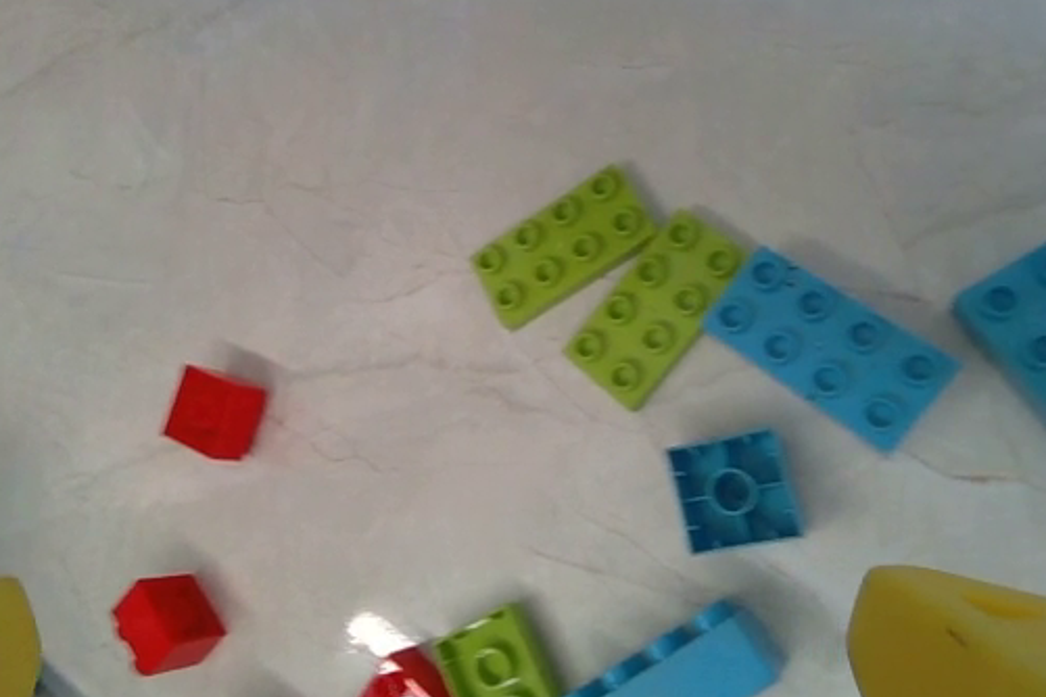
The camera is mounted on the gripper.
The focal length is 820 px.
**Of the long blue brick at pixel (702, 668) and the lime green brick at pixel (568, 245), which is a longer way from the camera? Answer in a sentence.**
That's the lime green brick.

**Verify: width of the blue square at pixel (731, 481) > 2 centimetres?**
yes

**Guess the length of the lime green brick at pixel (568, 245). Report lengths in centimetres. Tell me briefly.**
around 6.3 centimetres

